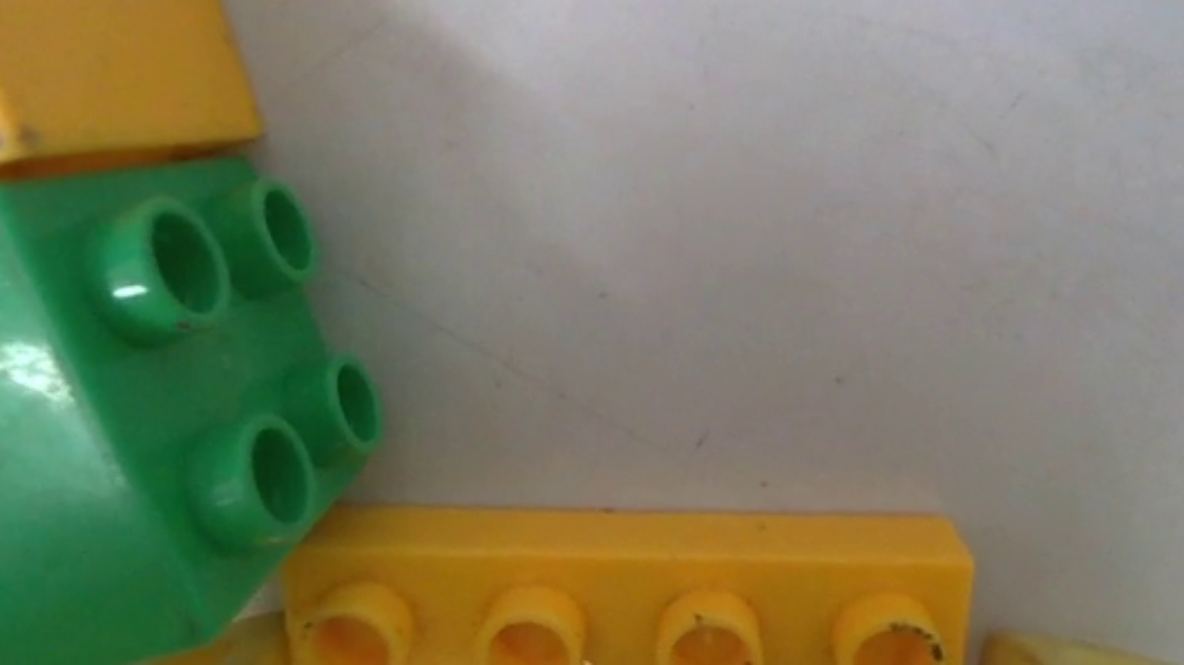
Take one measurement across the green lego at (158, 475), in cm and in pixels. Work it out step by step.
True size ~ 3.4 cm
Opposite edges: (158, 166), (158, 652)
Apparent size = 652 - 166 = 486 px
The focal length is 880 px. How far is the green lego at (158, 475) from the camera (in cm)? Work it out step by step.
Depth = focal length * true size / apparent size = 880 * 3.4 / 486 = 6.2 cm
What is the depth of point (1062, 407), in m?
0.082
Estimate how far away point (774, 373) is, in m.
0.082
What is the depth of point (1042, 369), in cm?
8.1
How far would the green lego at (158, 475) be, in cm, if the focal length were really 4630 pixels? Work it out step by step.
Depth = focal length * true size / apparent size = 4630 * 3.4 / 486 = 32.4 cm
